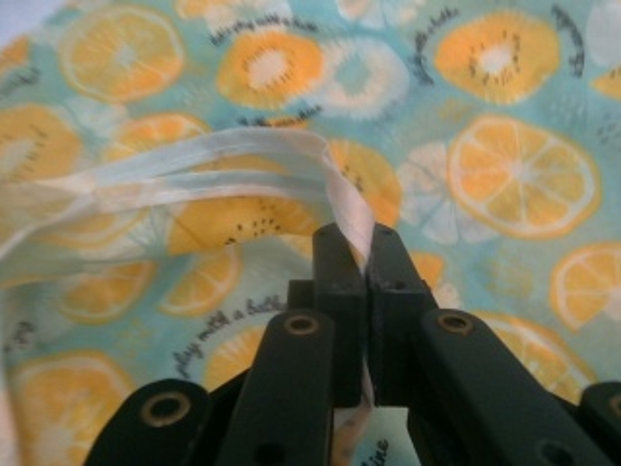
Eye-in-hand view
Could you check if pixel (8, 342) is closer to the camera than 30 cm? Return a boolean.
true
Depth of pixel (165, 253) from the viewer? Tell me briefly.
It's 13.9 cm away.
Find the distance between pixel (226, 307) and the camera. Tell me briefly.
It's about 11.9 cm away.
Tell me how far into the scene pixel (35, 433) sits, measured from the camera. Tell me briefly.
Approximately 10.7 cm.
